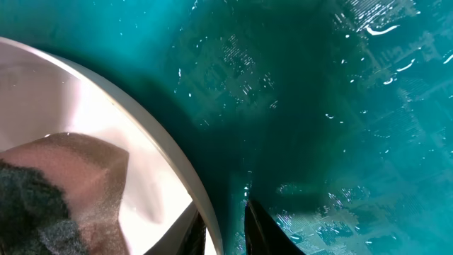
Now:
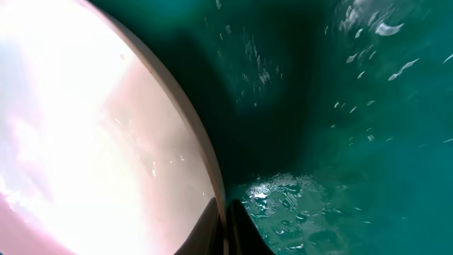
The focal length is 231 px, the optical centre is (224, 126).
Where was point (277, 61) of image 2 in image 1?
[258, 73]
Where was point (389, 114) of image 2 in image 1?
[383, 125]
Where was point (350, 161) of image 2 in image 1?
[343, 177]
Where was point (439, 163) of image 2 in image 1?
[441, 178]
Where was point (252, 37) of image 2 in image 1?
[230, 49]
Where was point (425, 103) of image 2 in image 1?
[421, 112]
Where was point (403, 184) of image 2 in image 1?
[404, 201]
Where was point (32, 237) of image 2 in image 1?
out of view
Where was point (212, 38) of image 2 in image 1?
[189, 51]
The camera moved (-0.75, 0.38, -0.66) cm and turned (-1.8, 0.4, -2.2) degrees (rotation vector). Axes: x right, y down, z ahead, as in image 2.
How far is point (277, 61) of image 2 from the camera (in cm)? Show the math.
Same point in image 1: (258, 73)
Lens distortion: small
Corrected for the turn = (258, 73) rotated by (1.8, -0.4, 2.2) degrees = (259, 67)
Shift in x = 259 - 277 = -18 px
Pixels from centre = 259 - 224 = 35 px
Depth = (focal length × move right - pixels from centre × move ahead) / shift = (231 × (-0.75) - 35 × (-0.66)) / (-18) = (-173.25 - (-23.1)) / (-18) = -150.15 / (-18) = 8.3 cm
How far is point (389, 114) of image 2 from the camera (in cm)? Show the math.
Same point in image 1: (383, 125)
Lens distortion: small
Corrected for the turn = (383, 125) rotated by (1.8, -0.4, 2.2) degrees = (381, 124)
Shift in y = 124 - 114 = 10 px
Pixels from centre = 124 - 126 = -2 px
Depth = (focal length × move down - pixels from centre × move ahead) / shift = (231 × 0.38 - (-2) × (-0.66)) / 10 = (87.78 - 1.32) / 10 = 86.46 / 10 = 8.6 cm
